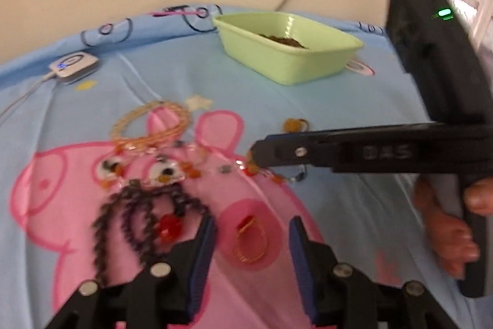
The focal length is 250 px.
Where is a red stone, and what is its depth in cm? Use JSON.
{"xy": [170, 228], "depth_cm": 13.7}
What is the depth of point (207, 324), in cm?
11.0
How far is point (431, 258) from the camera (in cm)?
14.6
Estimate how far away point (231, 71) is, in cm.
28.5
